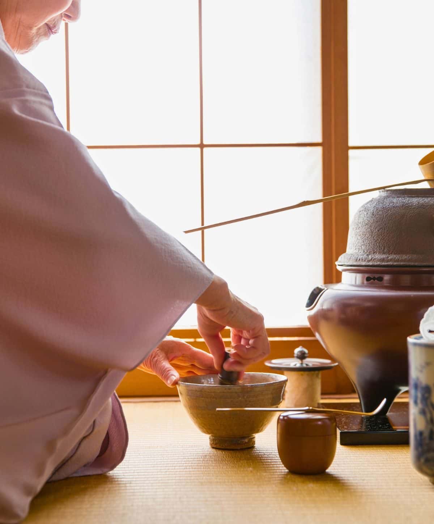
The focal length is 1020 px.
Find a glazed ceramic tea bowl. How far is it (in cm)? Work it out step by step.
Position in the image: (231, 397)
Endpoints: (186, 410), (281, 401)
Size in the image = sqrt((281 - 186)**2 + (410 - 401)**2) = 95 px
Actual size ~ 10.9 cm
Depth = focal length * actual size / size in the image = 1020 * 10.9 / 95 = 117.0 cm
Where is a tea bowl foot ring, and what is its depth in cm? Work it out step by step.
Position in the image: (232, 442)
Endpoints: (209, 442), (254, 441)
Size in the image = sqrt((254 - 209)**2 + (442 - 441)**2) = 45 px
Actual size ~ 5.3 cm
Depth = focal length * actual size / size in the image = 1020 * 5.3 / 45 = 120.1 cm
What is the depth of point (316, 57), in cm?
161.3
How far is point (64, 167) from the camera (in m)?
1.00
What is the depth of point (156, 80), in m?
1.61
